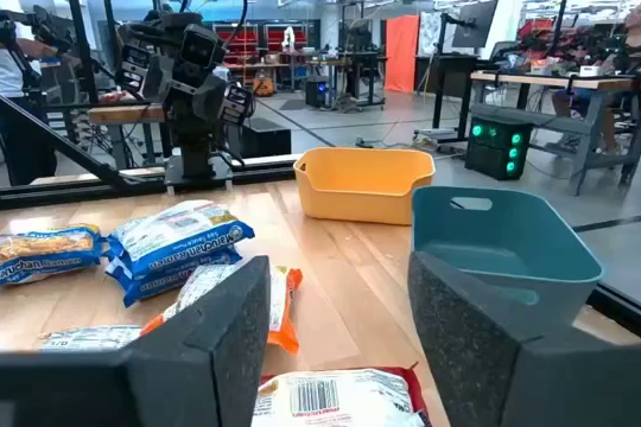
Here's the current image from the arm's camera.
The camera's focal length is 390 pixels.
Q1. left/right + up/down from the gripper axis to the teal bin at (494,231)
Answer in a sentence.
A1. Move the gripper 23.4 centimetres right and 13.4 centimetres down.

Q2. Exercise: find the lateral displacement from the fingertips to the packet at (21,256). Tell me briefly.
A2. Looks like 31.4 centimetres left.

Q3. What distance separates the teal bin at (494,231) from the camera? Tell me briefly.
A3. Approximately 47.6 centimetres.

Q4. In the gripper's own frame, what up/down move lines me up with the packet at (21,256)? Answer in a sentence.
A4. The up/down move of the end effector in its own frame that lines it up with the packet at (21,256) is 13.8 centimetres down.

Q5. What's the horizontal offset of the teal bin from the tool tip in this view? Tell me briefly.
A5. Estimate: 23.4 centimetres right.

